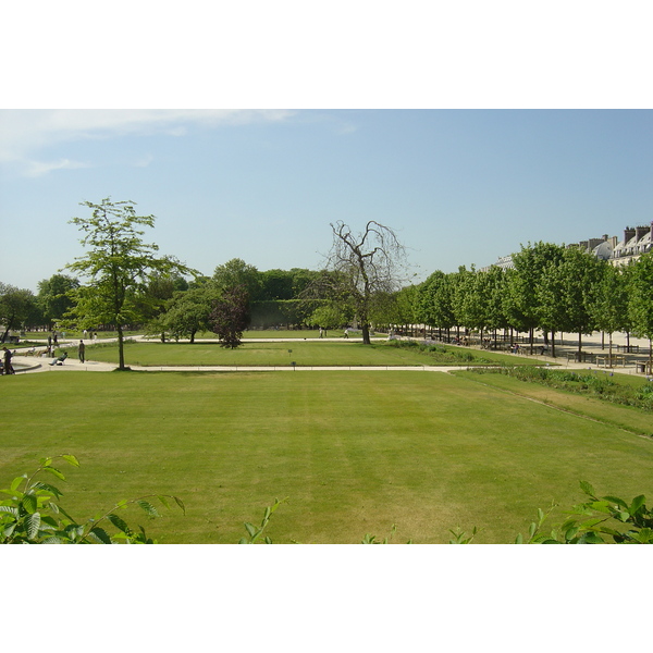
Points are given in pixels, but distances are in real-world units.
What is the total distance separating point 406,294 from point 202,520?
176 ft

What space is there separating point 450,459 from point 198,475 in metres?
4.84

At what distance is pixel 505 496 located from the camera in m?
8.37

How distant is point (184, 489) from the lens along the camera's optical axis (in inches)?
347

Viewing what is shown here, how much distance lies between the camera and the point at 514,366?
2809cm

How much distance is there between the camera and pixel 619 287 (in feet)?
100

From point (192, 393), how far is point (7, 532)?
16720mm

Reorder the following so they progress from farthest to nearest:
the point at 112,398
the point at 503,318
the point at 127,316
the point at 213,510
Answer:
1. the point at 503,318
2. the point at 127,316
3. the point at 112,398
4. the point at 213,510

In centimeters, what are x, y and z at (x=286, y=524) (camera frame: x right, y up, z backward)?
(-55, -272, -738)

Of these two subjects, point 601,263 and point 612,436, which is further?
point 601,263

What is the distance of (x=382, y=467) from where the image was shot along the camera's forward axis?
399 inches

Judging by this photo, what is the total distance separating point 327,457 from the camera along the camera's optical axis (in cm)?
1084

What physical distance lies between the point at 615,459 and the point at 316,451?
5967mm

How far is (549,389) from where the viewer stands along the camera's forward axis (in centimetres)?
2036

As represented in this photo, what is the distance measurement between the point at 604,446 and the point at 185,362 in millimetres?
23683

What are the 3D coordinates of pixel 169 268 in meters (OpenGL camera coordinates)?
(-7.63, 2.82, -25.97)

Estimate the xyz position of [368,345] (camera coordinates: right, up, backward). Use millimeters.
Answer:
(3478, -1581, -44438)

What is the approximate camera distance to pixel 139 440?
12.2 m

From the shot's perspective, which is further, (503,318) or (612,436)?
(503,318)

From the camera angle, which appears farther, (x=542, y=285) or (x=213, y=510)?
(x=542, y=285)

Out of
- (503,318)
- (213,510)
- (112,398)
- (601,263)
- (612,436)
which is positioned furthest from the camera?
(503,318)

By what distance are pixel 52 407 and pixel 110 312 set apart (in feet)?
38.1

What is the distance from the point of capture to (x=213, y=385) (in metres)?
21.2
